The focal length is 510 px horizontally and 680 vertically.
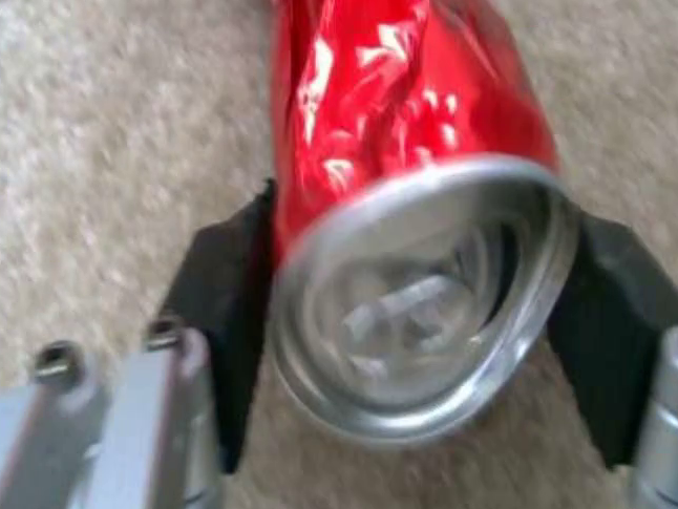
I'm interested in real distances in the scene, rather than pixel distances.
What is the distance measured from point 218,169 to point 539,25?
0.098 m

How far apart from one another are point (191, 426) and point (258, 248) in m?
0.035

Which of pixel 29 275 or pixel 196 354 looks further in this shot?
pixel 29 275

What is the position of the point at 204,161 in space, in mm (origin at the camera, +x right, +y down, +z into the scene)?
(-38, -20, 145)

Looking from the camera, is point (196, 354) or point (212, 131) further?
point (212, 131)

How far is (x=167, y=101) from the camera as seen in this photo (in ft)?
0.486

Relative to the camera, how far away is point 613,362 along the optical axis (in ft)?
0.303

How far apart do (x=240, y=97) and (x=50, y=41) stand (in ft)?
0.197

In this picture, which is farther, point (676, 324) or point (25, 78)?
point (25, 78)

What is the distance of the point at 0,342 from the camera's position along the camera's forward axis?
14.0 cm

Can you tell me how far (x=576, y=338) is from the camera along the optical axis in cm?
10.4

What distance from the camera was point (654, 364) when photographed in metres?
0.083

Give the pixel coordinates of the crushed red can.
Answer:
(398, 163)

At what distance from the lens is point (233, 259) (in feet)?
0.329

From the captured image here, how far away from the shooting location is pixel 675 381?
7.9cm

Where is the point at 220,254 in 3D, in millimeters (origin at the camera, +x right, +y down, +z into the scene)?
(-23, 0, 102)

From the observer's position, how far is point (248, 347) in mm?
100

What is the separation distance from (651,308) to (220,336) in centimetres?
7.3
